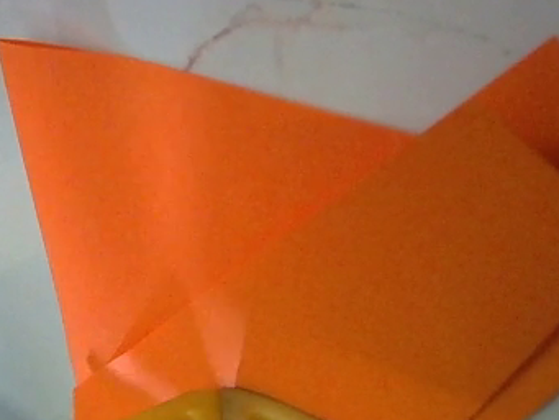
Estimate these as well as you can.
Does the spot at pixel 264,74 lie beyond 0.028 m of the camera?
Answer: yep
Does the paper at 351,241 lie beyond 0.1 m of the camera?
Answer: nope
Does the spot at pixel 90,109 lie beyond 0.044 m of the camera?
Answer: yep
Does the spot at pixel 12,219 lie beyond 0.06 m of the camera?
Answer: yep
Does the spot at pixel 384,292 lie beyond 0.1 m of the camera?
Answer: nope
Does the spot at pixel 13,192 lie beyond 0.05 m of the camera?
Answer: yep
